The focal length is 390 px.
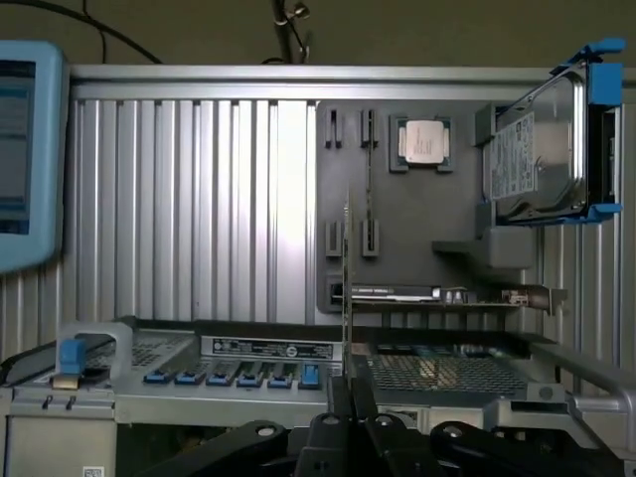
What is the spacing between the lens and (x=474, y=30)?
1281 mm

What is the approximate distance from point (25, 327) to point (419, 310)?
41.1cm

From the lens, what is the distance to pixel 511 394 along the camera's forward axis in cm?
26.0

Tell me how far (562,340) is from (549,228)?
0.118 m

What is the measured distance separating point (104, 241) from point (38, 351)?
16.4 cm

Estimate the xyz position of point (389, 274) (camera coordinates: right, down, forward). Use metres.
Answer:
(0.073, 0.032, 0.396)

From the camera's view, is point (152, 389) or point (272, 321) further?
point (272, 321)

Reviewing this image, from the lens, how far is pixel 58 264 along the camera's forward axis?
0.404 m

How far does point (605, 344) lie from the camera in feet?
1.325

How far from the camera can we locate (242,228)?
404 millimetres

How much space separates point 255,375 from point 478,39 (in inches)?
54.81

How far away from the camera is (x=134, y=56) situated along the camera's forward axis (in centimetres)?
125.9

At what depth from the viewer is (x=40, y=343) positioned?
0.404m

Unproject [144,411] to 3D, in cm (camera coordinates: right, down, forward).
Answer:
(-10.4, 10.2, 23.4)

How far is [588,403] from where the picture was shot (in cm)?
24.1

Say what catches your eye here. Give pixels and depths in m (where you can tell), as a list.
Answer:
- hard drive [542,148]: 0.287 m
- ram [345,288]
- card [437,294]: 0.322 m
- CPU [425,141]: 0.384 m

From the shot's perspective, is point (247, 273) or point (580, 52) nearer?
point (580, 52)
